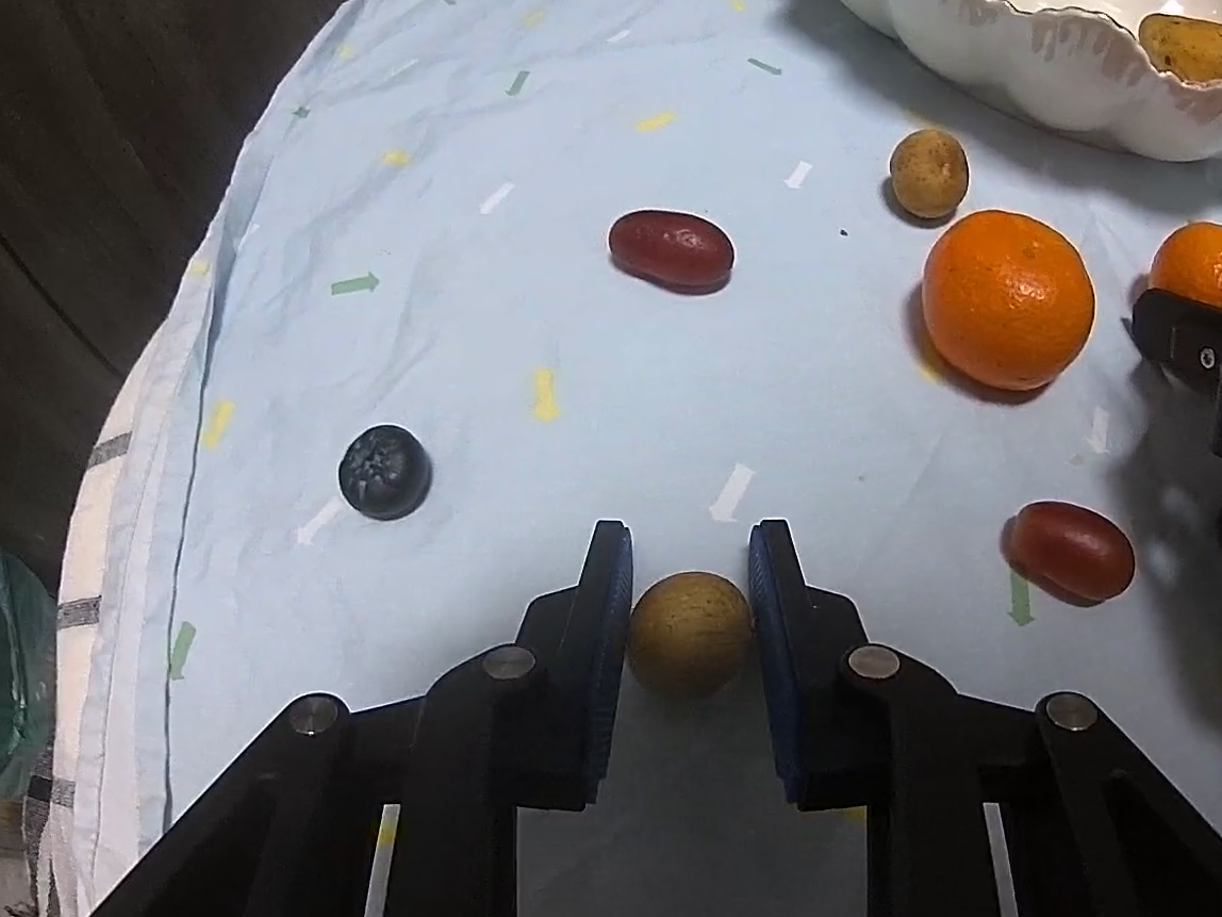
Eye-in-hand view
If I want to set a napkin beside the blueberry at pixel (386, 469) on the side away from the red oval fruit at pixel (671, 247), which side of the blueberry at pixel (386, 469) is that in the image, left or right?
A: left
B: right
A: left
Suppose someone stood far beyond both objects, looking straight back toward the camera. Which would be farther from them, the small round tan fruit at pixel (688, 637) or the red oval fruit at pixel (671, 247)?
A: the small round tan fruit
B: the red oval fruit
A: the small round tan fruit
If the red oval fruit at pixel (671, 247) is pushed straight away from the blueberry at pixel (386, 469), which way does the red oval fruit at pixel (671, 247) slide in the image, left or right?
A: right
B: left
A: right
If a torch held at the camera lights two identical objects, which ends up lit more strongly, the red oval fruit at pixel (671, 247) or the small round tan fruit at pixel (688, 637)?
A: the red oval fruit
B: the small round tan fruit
B: the small round tan fruit
